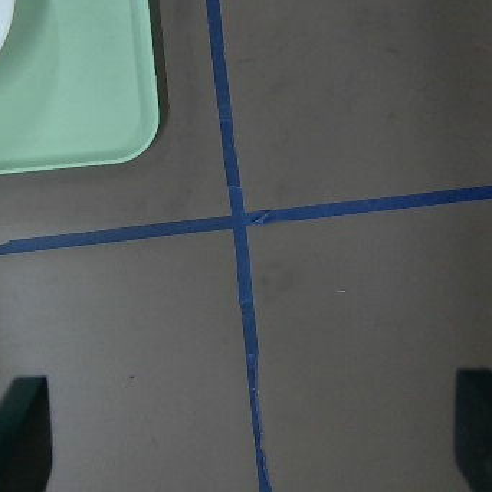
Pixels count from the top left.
1. How far above or below the gripper's pointing line does the tray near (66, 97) sit in the in-hand camera?
(1) 6.1cm up
(2) 6.1cm down
(1) 6.1cm up
2. In the left-right direction, how far is the tray from the fingers?
(1) 11.4cm left
(2) 11.4cm right
(1) 11.4cm left
3. How far does the TCP still need to travel forward to reach the level of the tray?
(1) 20.1cm
(2) 35.0cm
(2) 35.0cm
